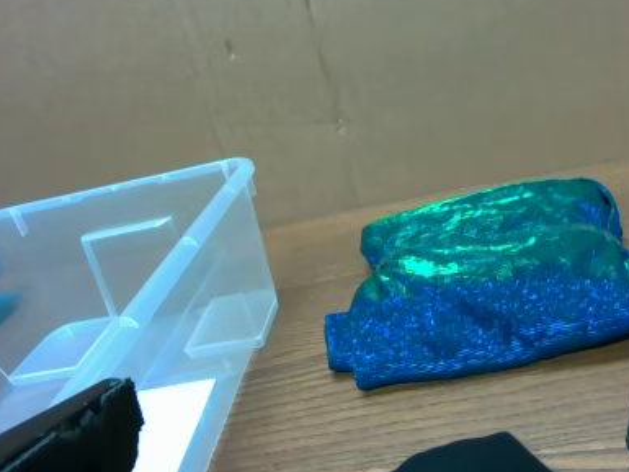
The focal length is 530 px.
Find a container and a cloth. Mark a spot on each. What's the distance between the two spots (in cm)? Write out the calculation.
Container: pixel (100, 283), depth ≈ 50.7 cm
Cloth: pixel (510, 284), depth ≈ 37.1 cm
Difference across the image ≈ 36.2 cm
Depth difference = 50.7 - 37.1 = 13.6 cm
Distance = sqrt(difference across the image^2 + depth difference^2) = sqrt(36.2^2 + 13.6^2) = 38.7 cm
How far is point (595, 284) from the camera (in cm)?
35.4
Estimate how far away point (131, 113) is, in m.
0.625
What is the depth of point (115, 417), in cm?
8.8
